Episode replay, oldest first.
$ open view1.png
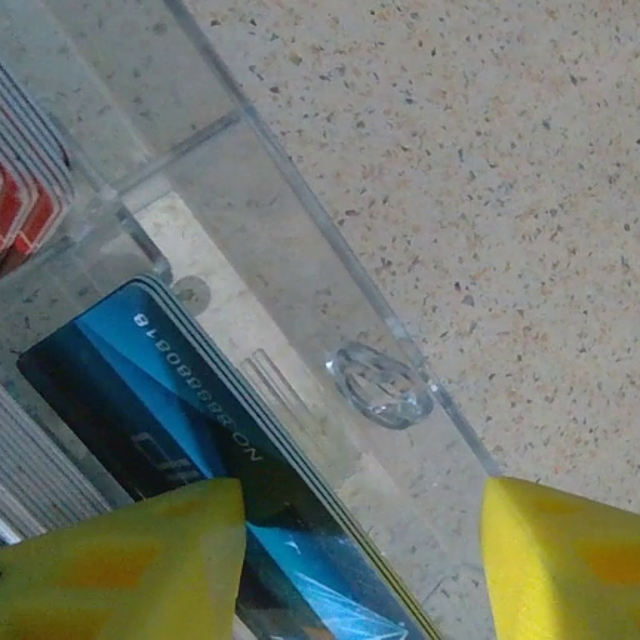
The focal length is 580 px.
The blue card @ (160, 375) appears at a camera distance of 8.4 centimetres.
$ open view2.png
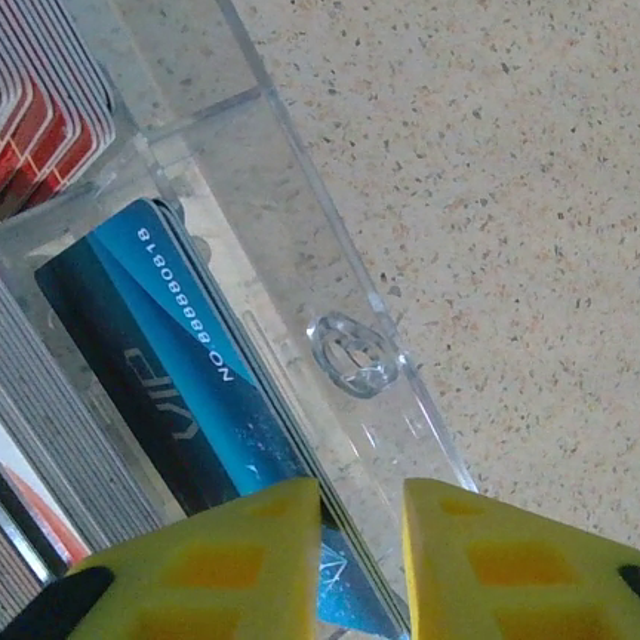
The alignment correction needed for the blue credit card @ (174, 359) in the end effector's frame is 3.0 centimetres to the left and 2.2 centimetres up.
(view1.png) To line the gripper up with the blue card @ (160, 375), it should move 2.9 centimetres to the left and 2.4 centimetres up.
